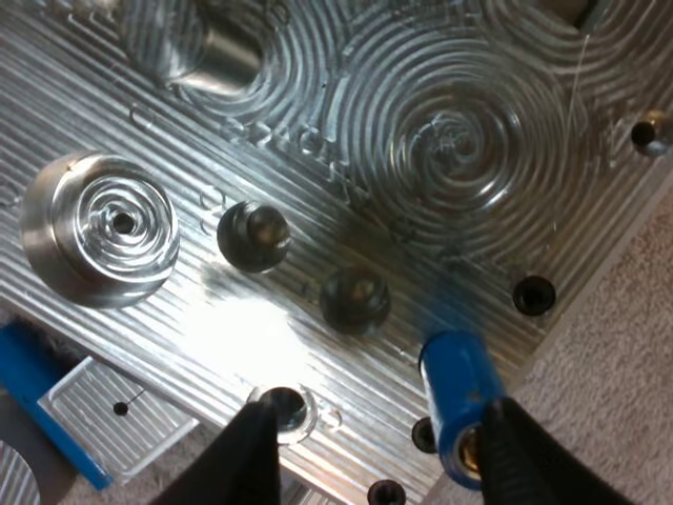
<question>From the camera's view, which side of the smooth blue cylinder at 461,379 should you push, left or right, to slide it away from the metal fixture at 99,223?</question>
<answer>Left</answer>
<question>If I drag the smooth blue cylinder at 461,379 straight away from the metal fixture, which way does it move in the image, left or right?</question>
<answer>Right</answer>
